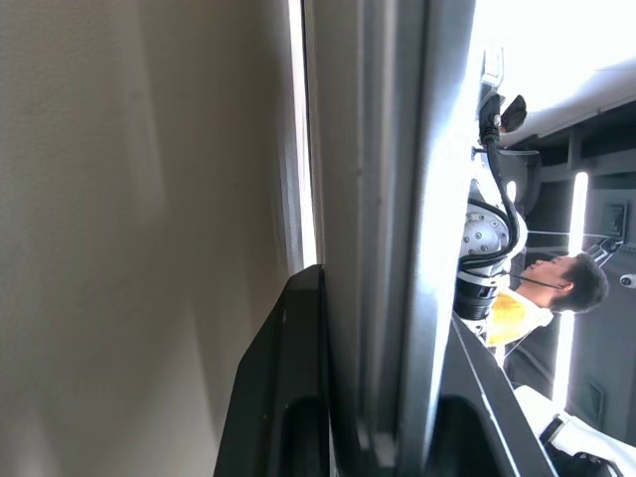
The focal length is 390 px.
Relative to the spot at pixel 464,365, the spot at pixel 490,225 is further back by 10 inches.
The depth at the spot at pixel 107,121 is 3 inches.
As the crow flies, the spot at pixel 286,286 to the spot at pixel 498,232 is 11 inches.
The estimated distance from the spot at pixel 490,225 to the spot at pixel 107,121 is 12 inches.
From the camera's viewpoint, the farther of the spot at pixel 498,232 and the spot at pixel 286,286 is the spot at pixel 498,232.
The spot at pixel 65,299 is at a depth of 3 inches.
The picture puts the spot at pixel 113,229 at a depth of 3 inches.
